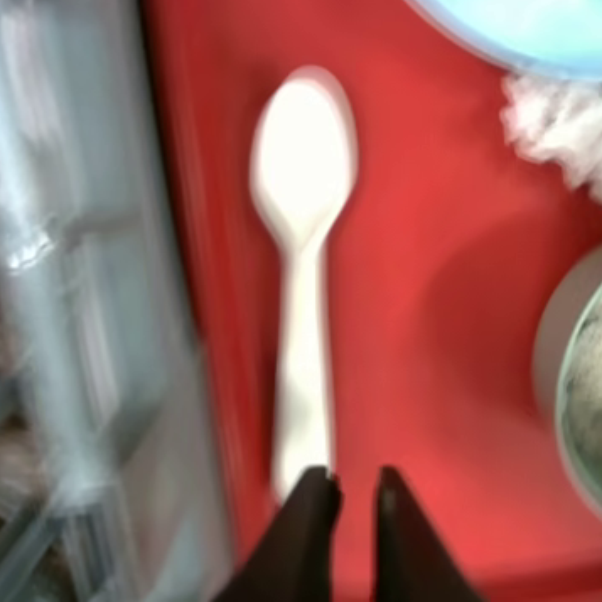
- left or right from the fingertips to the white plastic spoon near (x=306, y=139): Left
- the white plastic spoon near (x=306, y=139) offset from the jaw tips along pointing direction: 0.12 m
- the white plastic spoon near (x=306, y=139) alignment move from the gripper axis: Left by 0.02 m / up by 0.04 m
